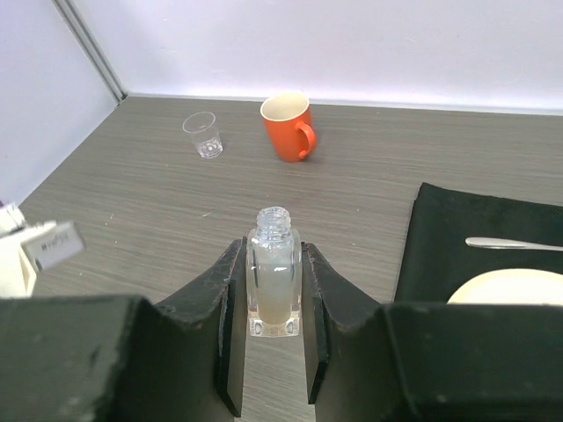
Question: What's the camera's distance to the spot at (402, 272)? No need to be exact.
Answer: Approx. 45 centimetres.

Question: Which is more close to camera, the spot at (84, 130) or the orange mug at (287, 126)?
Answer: The orange mug at (287, 126).

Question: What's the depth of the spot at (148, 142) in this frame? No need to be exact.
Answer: Approx. 76 centimetres.

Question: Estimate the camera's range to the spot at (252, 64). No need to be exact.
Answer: Approx. 76 centimetres.

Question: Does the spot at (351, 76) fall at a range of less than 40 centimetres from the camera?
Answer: No.

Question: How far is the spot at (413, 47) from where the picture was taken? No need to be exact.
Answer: Approx. 61 centimetres.

